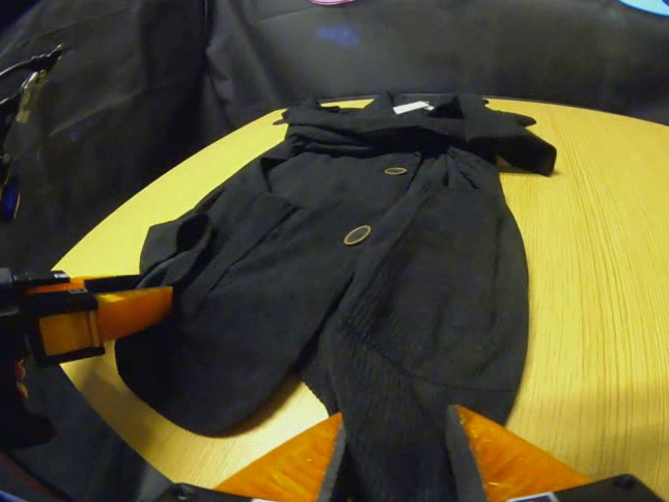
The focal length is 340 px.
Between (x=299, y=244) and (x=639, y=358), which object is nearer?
(x=639, y=358)

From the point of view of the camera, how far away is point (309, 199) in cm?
30.8

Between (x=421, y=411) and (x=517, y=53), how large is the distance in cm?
87.3

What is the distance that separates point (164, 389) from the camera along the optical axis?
0.578ft

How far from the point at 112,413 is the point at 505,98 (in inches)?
37.64

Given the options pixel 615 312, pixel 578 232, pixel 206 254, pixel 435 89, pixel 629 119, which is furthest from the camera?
pixel 435 89

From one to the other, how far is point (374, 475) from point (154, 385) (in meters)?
0.153

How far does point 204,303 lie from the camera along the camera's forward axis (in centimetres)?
22.3

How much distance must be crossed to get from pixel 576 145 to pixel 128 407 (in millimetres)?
544

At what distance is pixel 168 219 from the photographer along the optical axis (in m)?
0.390

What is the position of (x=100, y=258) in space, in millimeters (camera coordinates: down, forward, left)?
(-4, 371, 311)

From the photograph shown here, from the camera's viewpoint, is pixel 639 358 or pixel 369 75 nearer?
pixel 639 358

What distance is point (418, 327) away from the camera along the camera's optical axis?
163mm

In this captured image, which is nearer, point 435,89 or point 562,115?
point 562,115

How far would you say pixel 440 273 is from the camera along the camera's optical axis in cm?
19.1

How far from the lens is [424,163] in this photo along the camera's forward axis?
1.080ft

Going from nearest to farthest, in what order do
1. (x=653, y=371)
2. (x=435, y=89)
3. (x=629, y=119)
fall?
(x=653, y=371) → (x=629, y=119) → (x=435, y=89)

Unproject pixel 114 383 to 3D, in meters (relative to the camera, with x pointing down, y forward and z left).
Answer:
(0.098, 0.194, 0.168)

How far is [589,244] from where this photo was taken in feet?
0.637

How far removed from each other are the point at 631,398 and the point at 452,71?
868mm

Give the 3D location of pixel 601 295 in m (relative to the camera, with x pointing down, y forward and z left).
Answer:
(0.024, 0.157, -0.157)

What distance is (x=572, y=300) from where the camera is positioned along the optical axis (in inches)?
6.34

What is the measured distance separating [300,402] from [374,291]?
0.078m
